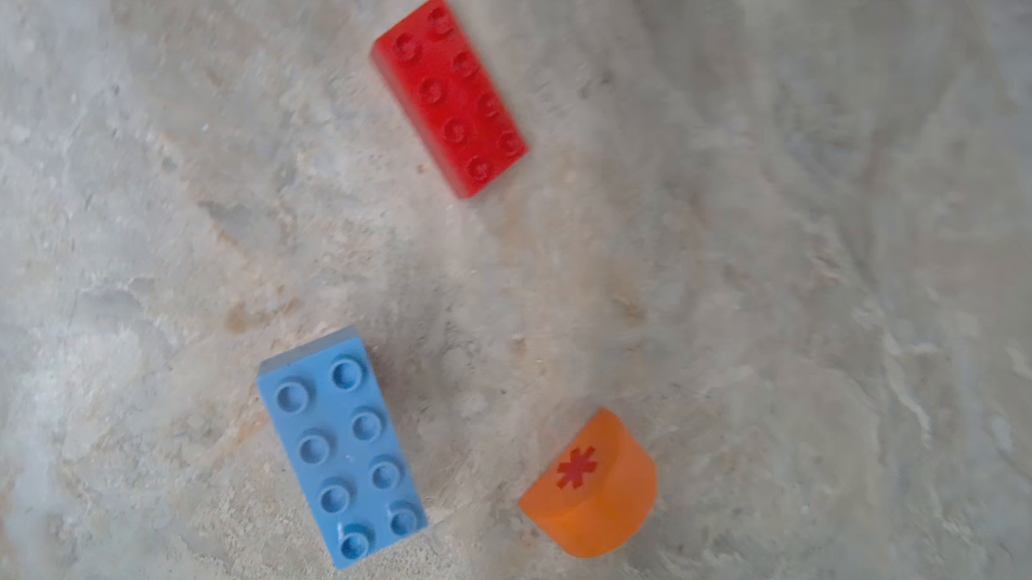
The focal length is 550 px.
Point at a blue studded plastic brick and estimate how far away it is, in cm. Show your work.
Pixel: (322, 395)
Opposite edges: (302, 346), (387, 545)
Apparent span = √((387 - 302)² + (545 - 346)²) = 216 px
Actual span ≈ 6.5 cm
Distance = focal length · actual span / apparent span = 550 · 6.5 / 216 = 16.6 cm
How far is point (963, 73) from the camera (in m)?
0.317
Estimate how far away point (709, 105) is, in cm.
27.3
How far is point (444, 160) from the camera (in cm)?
22.6
